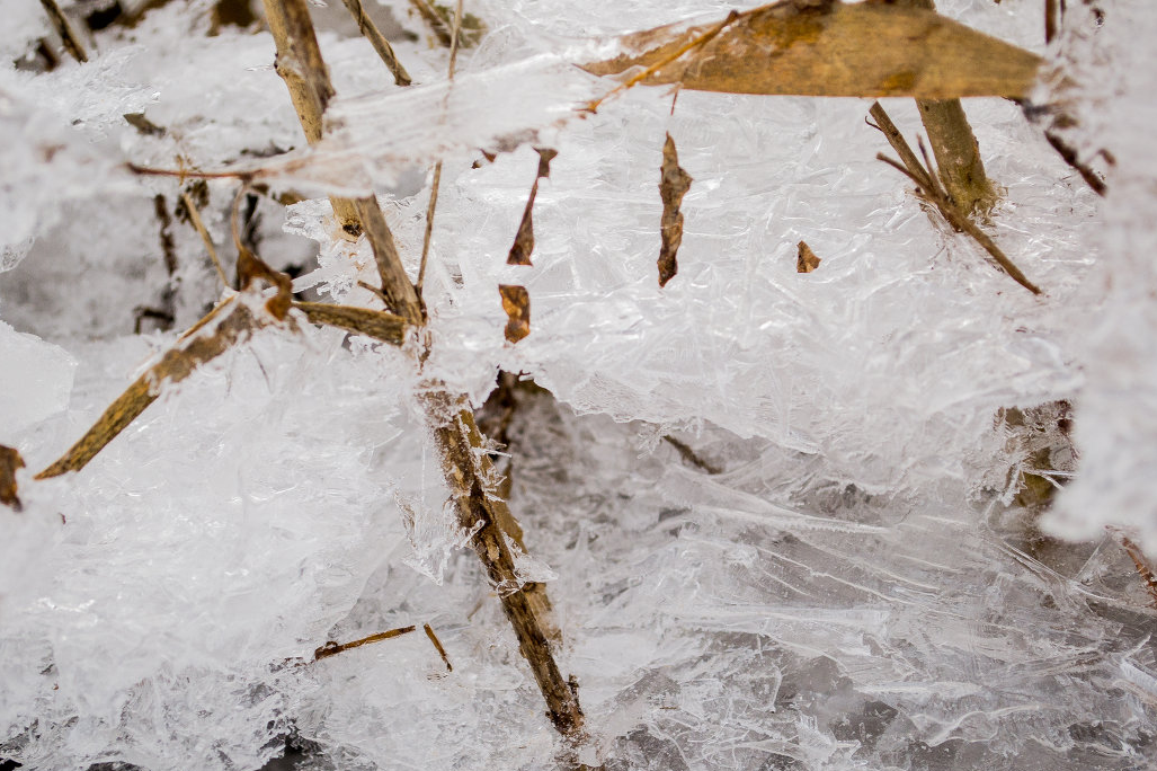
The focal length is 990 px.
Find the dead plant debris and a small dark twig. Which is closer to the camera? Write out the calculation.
Dead plant debris: at (940, 194), depth ≈ 27.3 cm
Small dark twig: at (358, 641), depth ≈ 30.8 cm
Compare the depths: 27.3 < 30.8
Closer: dead plant debris
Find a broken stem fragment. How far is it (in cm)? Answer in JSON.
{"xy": [166, 371], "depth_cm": 23.7}
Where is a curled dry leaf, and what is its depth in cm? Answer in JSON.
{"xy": [670, 209], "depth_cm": 24.7}
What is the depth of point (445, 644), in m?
0.327
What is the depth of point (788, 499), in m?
0.338
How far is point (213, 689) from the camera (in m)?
0.289
